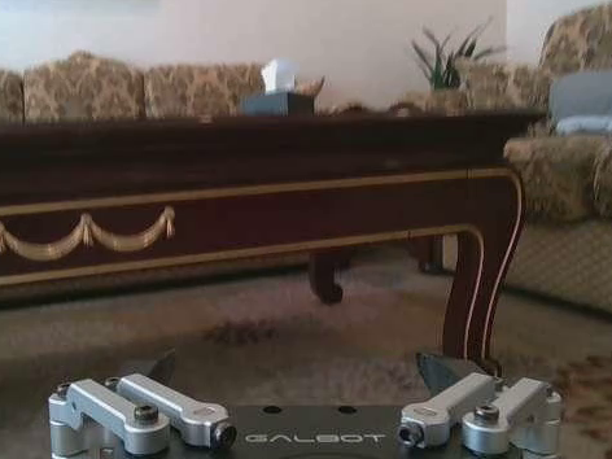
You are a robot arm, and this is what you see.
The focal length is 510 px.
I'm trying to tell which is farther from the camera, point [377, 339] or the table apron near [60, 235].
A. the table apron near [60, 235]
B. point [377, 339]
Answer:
B
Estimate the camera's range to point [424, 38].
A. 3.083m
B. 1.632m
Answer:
A
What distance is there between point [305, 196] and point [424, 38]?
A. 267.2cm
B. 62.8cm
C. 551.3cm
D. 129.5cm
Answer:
A
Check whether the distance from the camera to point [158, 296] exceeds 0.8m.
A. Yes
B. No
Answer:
A
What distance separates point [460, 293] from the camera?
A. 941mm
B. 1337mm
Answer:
A
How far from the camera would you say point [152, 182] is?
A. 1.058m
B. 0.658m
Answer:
B
